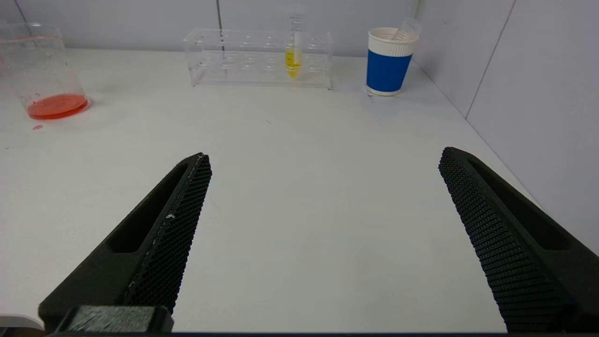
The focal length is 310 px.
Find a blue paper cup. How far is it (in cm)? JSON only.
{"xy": [390, 52], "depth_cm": 45.3}
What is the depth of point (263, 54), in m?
0.632
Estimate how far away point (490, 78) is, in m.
0.400
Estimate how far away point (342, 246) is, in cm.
26.3
